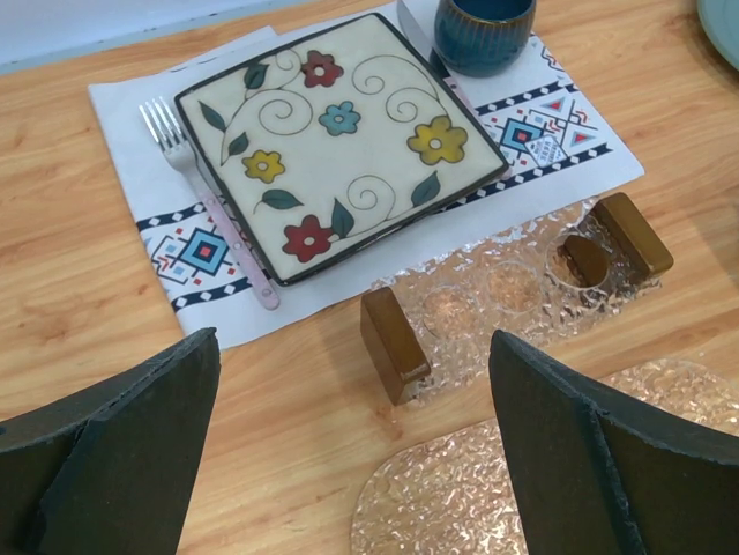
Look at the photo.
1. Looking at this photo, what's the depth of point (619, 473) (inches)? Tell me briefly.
Seen from the camera, point (619, 473) lies at a depth of 3 inches.
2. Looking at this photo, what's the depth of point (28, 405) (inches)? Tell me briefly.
Seen from the camera, point (28, 405) lies at a depth of 14 inches.
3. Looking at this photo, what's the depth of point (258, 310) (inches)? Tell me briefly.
Seen from the camera, point (258, 310) lies at a depth of 15 inches.
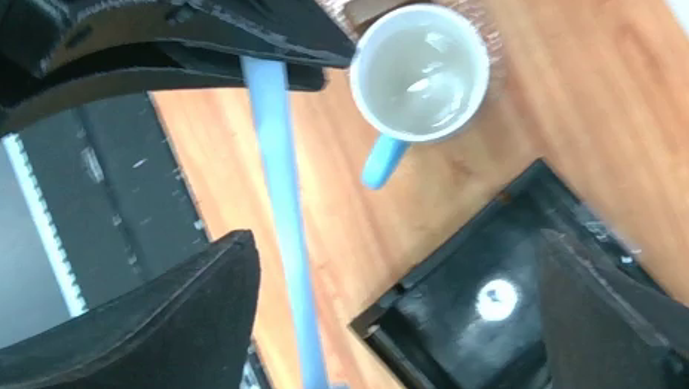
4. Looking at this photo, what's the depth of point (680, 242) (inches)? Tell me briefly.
Seen from the camera, point (680, 242) lies at a depth of 18 inches.
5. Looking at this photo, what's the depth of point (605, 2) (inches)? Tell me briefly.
Seen from the camera, point (605, 2) lies at a depth of 18 inches.
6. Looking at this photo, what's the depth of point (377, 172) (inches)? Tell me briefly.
Seen from the camera, point (377, 172) lies at a depth of 16 inches.
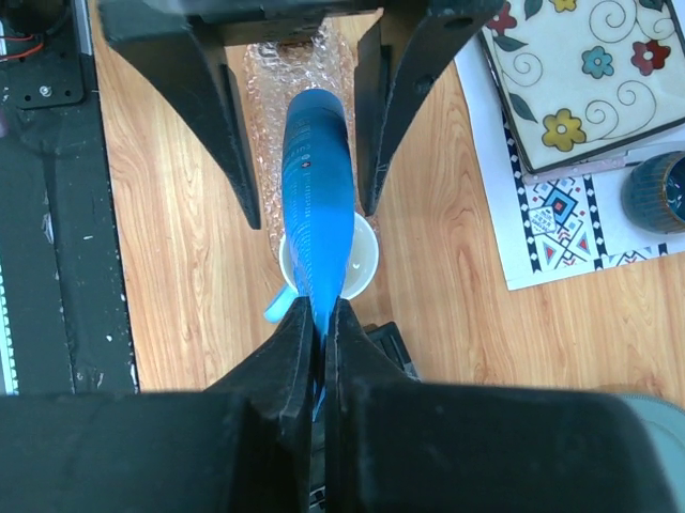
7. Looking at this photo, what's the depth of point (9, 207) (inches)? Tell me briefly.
Seen from the camera, point (9, 207) lies at a depth of 18 inches.
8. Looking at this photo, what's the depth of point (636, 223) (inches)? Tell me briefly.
Seen from the camera, point (636, 223) lies at a depth of 20 inches.
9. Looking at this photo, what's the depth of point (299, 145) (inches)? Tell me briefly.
Seen from the camera, point (299, 145) lies at a depth of 7 inches.
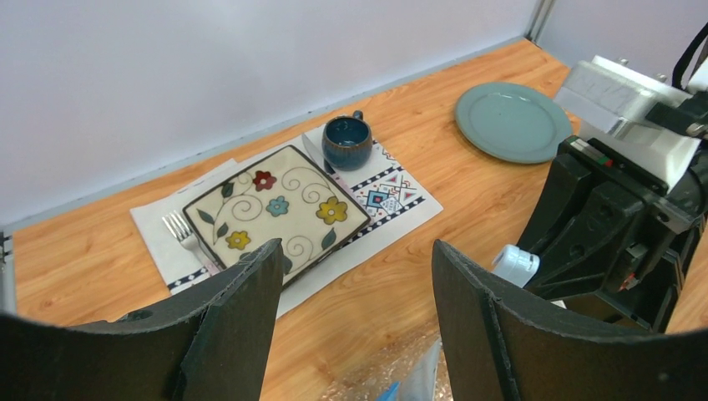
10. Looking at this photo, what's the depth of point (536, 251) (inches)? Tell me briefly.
Seen from the camera, point (536, 251) lies at a depth of 9 inches.
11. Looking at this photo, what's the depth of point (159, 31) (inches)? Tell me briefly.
Seen from the camera, point (159, 31) lies at a depth of 19 inches.
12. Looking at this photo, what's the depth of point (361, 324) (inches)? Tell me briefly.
Seen from the camera, point (361, 324) lies at a depth of 19 inches.
